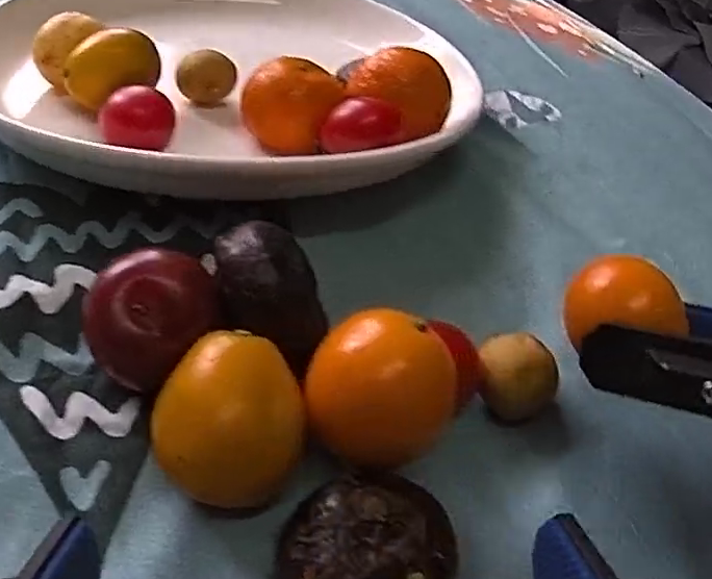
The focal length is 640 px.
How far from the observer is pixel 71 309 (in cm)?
18.1

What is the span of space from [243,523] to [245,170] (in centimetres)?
10.8

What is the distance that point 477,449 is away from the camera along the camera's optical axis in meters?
0.180

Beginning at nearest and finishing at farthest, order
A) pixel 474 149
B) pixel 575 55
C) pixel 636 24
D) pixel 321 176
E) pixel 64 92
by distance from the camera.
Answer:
pixel 321 176, pixel 64 92, pixel 474 149, pixel 575 55, pixel 636 24

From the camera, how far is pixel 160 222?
0.220m

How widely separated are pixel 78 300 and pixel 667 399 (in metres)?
0.168

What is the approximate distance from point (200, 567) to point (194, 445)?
3.1 cm

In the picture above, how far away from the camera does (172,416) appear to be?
0.138 metres

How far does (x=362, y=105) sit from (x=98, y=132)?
4.34 inches

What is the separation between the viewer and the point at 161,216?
22.3 centimetres

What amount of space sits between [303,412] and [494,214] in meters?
0.148

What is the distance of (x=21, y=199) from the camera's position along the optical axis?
8.35 inches

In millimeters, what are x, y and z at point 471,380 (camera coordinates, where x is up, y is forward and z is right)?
(-26, 182, 33)

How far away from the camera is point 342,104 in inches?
9.30

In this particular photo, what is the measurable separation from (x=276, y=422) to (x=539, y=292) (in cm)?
12.9

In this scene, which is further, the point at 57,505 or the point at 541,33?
the point at 541,33

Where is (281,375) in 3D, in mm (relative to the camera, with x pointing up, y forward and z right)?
(-19, 145, -17)

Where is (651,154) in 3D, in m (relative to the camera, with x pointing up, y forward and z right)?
(0.082, 0.347, 0.175)

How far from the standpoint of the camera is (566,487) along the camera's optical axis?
0.175 meters

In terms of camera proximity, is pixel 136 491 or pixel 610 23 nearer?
pixel 136 491

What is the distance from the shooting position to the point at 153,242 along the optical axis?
0.686 ft

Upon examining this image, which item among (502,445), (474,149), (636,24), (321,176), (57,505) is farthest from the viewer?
(636,24)

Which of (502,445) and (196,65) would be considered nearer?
(502,445)
